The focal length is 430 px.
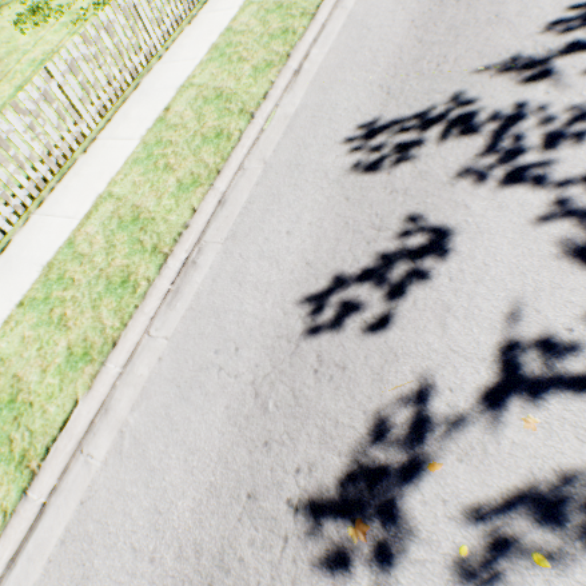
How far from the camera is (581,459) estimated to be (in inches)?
121

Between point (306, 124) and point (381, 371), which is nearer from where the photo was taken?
point (381, 371)

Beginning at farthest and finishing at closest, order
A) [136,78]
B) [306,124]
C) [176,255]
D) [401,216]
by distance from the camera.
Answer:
[136,78], [306,124], [176,255], [401,216]

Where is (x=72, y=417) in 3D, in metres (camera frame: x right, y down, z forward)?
(-2.23, 1.25, 4.08)

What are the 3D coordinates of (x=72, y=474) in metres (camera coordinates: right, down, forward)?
(-2.11, 1.73, 3.87)

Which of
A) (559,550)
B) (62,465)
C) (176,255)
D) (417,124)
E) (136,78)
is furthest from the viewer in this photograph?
(136,78)

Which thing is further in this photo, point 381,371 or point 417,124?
point 417,124

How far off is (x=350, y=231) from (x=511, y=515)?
2.81m

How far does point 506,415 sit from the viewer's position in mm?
3329

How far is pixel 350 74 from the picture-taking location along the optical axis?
633 centimetres

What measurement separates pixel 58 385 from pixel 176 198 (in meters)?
2.77

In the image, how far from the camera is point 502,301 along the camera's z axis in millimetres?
3829

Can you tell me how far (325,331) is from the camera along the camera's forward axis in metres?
4.07

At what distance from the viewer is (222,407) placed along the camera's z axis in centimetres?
389

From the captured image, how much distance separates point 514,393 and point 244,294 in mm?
2543

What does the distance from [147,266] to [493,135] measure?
4158 mm

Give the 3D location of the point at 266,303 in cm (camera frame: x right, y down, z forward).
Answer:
(-30, 11, 442)

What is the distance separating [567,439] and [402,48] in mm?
5505

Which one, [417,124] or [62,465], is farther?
[417,124]

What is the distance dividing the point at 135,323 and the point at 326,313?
2.10 m

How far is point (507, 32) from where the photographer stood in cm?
585

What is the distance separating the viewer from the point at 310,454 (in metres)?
3.48

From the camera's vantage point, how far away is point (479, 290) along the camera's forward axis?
3.93 m
